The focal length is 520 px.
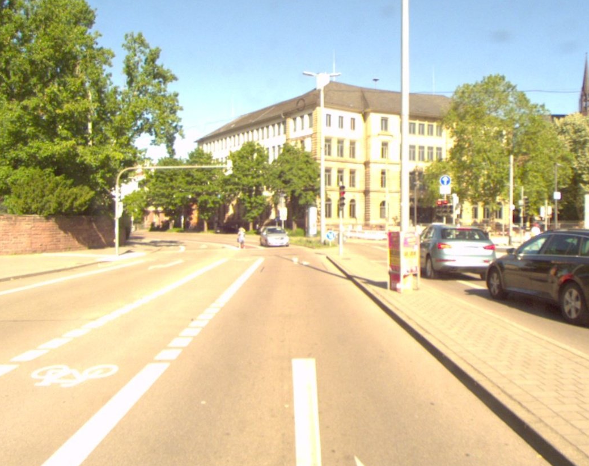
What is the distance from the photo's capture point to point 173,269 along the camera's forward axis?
20.9m

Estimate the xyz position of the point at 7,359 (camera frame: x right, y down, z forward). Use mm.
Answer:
(-3855, 1689, 6913)

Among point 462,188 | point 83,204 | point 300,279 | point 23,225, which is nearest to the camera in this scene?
point 300,279

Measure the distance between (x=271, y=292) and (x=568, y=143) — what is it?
6428 centimetres

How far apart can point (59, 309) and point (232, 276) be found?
7180 mm

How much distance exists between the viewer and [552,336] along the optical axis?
778cm

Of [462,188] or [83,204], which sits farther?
[462,188]

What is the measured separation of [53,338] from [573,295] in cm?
809

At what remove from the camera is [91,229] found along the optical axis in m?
35.6

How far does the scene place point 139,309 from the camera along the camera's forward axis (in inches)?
437

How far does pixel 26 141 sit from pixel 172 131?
9.02m

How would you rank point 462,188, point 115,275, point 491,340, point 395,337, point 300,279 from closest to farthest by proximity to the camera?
point 491,340 → point 395,337 → point 300,279 → point 115,275 → point 462,188

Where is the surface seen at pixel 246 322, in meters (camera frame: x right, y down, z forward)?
(-0.85, 1.60, 9.20)

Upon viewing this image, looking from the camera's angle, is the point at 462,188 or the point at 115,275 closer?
the point at 115,275

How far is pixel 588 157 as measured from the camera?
66391mm

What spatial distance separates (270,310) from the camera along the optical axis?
10347 mm

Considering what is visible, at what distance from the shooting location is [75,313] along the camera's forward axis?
1065cm

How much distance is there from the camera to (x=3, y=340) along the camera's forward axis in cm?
814

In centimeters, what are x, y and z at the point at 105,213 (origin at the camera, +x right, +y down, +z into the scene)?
(-1427, -149, 3896)

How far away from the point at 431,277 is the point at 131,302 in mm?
8045

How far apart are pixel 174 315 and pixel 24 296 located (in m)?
5.98

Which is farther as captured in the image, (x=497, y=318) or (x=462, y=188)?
(x=462, y=188)

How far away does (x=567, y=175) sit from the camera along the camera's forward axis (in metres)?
70.6
